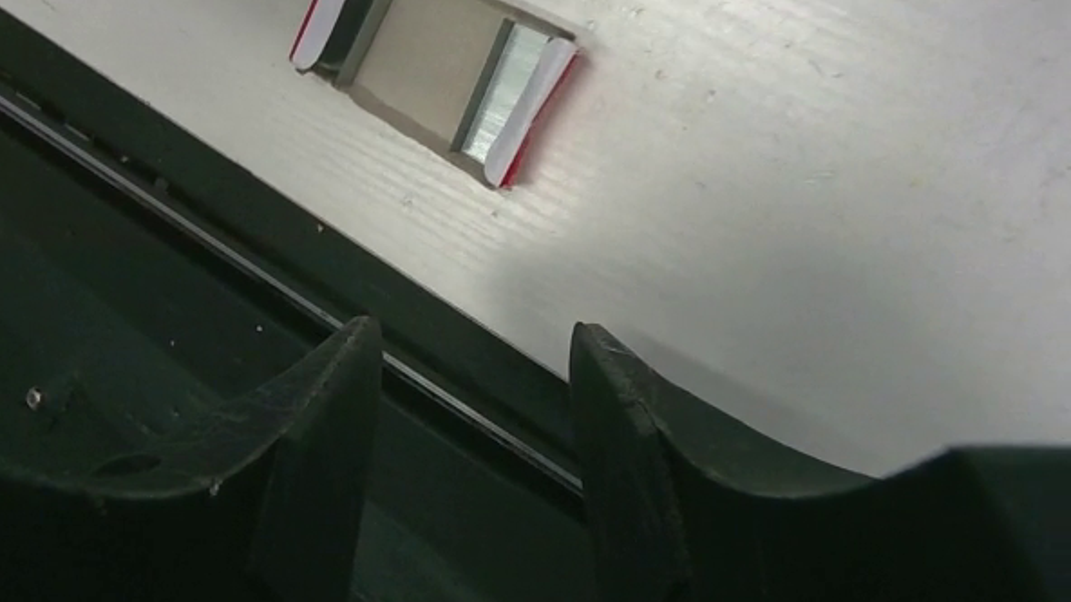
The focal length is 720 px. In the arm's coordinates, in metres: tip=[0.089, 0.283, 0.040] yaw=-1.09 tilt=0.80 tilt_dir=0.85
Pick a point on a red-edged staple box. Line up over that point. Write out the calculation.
Red-edged staple box: at (429, 51)
Where the gripper would land: (527, 302)
Offset right in the picture: about -0.025 m
Offset up in the picture: about 0.064 m
Picture right, in the arm's axes = (cos(yaw), sin(yaw)) = (cos(-1.09), sin(-1.09)) = (0.462, -0.887)
Picture up, in the arm's axes = (-sin(yaw), cos(yaw)) = (0.887, 0.462)
Move = offset right * picture right + offset up * picture up = -0.025 * (0.462, -0.887) + 0.064 * (0.887, 0.462) = (0.045, 0.052) m
Target = tip + move = (0.089, 0.283) + (0.045, 0.052) = (0.134, 0.335) m
Distance to move = sqrt(0.045^2 + 0.052^2) = 0.069 m
Already lined up (within 0.02 m)? 0.069 >= 0.02, so no
